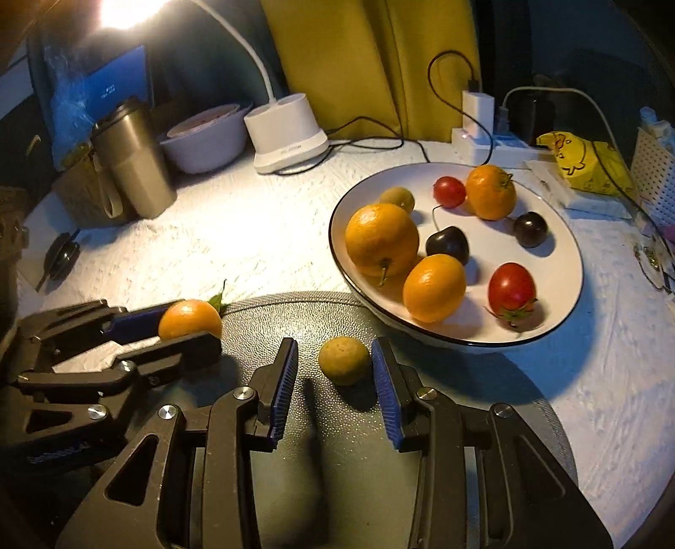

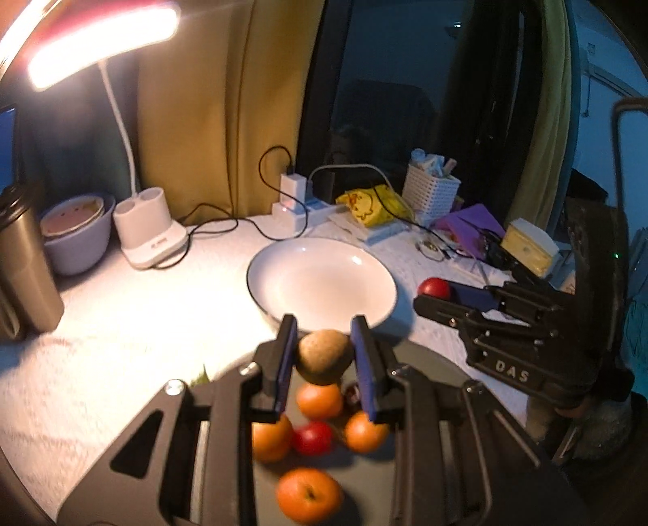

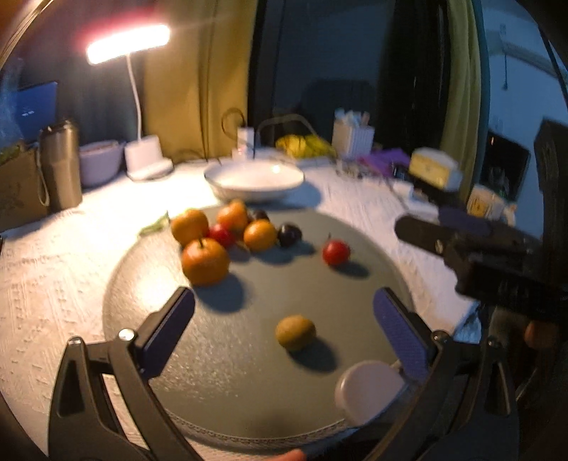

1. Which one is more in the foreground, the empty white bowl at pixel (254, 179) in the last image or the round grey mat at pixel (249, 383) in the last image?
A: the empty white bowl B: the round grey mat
B
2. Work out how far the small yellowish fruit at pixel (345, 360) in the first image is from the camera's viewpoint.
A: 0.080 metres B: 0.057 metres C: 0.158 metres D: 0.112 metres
D
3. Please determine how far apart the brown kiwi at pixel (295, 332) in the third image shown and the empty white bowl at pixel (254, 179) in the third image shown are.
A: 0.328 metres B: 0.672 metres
A
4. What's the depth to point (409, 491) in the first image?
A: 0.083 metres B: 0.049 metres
A
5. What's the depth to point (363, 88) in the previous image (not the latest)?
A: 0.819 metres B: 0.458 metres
B
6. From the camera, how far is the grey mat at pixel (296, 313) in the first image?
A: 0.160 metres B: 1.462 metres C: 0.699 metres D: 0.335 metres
A
